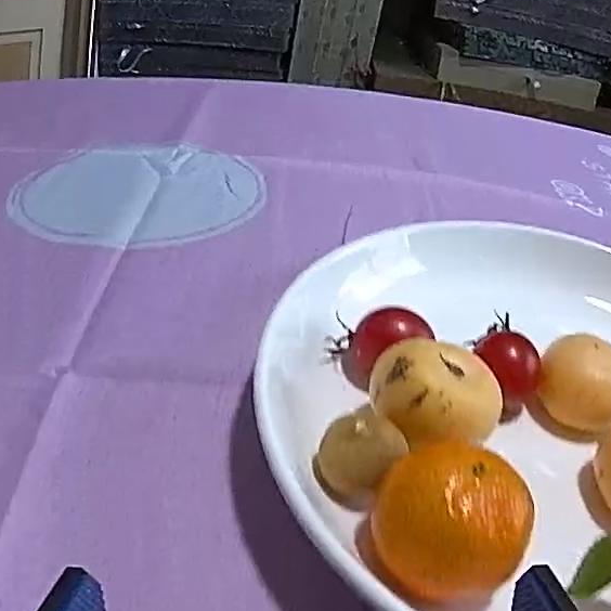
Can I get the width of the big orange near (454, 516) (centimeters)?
~4.7 centimeters
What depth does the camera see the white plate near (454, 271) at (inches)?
~12.5 inches
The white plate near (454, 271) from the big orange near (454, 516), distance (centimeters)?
~17.4 centimeters
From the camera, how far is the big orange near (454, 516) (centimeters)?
~17.4 centimeters
